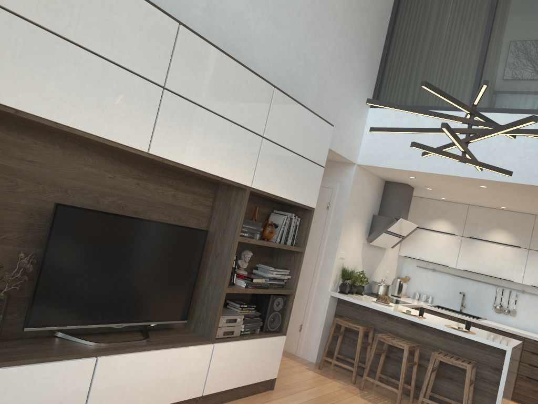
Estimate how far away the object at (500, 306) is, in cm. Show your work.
Opposite edges: (510, 289), (505, 314)
True size ≈ 35.6 cm
Apparent size = √((510 − 505)² + (314 − 289)²) = 25 px
Focal length ≈ 470 px
Distance from the camera = focal length × true size ÷ apparent size = 470 × 35.6 ÷ 25 = 669.3 cm
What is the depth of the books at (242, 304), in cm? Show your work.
Opposite edges: (226, 301), (255, 307)
True size ≈ 25.4 cm
Apparent size = √((255 − 226)² + (307 − 301)²) = 30 px
Distance from the camera = focal length × true size ÷ apparent size = 470 × 25.4 ÷ 30 = 397.9 cm
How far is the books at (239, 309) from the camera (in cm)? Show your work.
Opposite edges: (226, 306), (255, 312)
True size ≈ 24.5 cm
Apparent size = √((255 − 226)² + (312 − 306)²) = 30 px
Distance from the camera = focal length × true size ÷ apparent size = 470 × 24.5 ÷ 30 = 383.8 cm
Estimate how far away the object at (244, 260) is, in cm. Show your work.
Opposite edges: (247, 249), (240, 274)
True size ≈ 21.5 cm
Apparent size = √((247 − 240)² + (274 − 249)²) = 26 px
Distance from the camera = focal length × true size ÷ apparent size = 470 × 21.5 ÷ 26 = 388.7 cm
